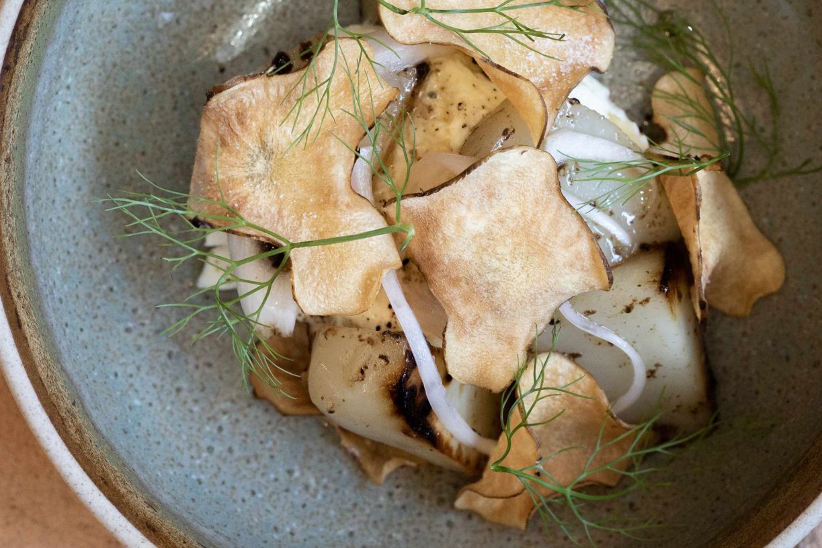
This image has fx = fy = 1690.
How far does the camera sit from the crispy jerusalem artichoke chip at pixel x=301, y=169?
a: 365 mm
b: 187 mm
a

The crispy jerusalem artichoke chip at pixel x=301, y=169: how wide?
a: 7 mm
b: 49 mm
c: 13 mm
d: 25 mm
b

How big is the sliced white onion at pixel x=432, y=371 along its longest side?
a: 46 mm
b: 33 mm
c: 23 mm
a

